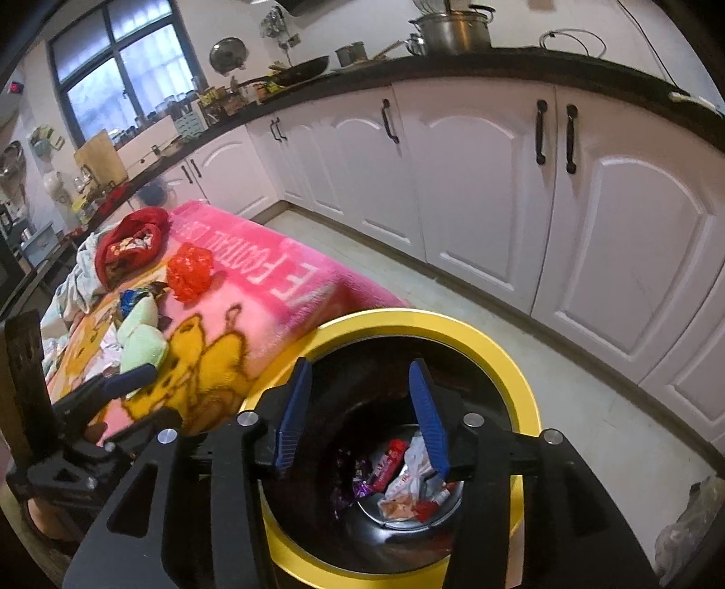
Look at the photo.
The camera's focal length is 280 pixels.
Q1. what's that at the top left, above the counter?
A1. it's a window with a dark frame.

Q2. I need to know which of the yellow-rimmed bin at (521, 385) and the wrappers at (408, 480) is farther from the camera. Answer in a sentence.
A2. In terms of distance to the camera, between the yellow-rimmed bin at (521, 385) and the wrappers at (408, 480) the larger belongs to the wrappers.

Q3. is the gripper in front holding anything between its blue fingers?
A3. no, its fingers are open and empty

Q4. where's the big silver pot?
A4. on the dark countertop, above the white cabinets

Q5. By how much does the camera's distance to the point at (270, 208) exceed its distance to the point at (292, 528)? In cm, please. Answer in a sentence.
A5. The depth offset of the point at (270, 208) relative to the point at (292, 528) is 150.3 cm.

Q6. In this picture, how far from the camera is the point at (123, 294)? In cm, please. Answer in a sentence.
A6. By my estimate, the point at (123, 294) is 34.0 cm from the camera.

